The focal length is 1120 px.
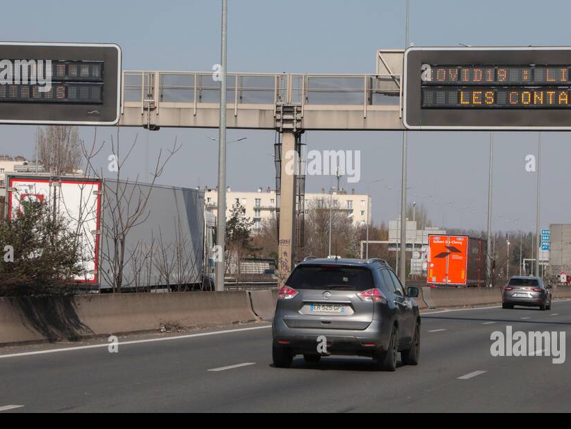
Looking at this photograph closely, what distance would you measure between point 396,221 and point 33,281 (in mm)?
53746

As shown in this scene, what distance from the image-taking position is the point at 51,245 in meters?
20.9

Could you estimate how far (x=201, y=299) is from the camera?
26805mm

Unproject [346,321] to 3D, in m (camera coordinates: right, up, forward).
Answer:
(0.88, -1.53, 16.09)

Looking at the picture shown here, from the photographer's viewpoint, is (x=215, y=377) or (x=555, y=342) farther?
(x=555, y=342)

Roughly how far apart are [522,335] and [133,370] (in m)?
14.3

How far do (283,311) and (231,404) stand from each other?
4186 millimetres

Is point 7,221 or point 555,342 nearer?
point 7,221

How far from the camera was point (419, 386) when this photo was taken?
47.8 feet

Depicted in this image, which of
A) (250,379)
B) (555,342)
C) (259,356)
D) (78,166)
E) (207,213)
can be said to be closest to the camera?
(250,379)

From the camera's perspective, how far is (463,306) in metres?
48.9

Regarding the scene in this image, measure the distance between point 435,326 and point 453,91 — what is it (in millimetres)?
7385

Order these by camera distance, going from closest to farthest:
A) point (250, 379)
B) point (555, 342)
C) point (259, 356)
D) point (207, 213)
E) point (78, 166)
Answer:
point (250, 379)
point (259, 356)
point (555, 342)
point (207, 213)
point (78, 166)

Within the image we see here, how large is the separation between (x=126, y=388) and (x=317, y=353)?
373cm

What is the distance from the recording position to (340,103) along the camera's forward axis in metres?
35.9

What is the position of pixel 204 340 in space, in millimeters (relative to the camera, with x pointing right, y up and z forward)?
(-1626, -2533, 22798)

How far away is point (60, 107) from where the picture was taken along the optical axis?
1041 inches

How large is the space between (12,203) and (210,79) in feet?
32.3

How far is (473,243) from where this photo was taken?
58893mm

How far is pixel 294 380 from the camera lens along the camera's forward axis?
49.2ft

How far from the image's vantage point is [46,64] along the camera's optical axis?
2638 centimetres

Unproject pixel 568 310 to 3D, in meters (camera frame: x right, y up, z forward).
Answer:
(12.26, -4.15, 48.38)

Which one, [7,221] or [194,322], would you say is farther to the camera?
[194,322]
